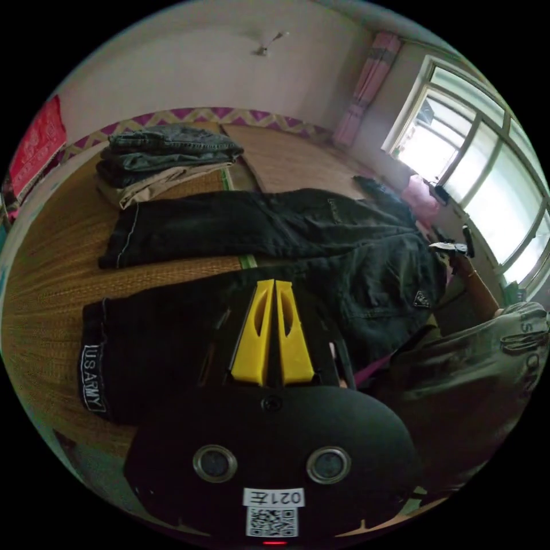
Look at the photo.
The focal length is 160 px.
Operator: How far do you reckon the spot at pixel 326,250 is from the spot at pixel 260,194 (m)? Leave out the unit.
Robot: 0.258
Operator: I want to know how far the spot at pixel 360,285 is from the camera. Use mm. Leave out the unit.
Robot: 343
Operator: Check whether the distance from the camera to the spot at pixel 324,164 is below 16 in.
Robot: no
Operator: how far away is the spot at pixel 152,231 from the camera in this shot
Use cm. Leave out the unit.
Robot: 26.7
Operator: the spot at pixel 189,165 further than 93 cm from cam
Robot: no
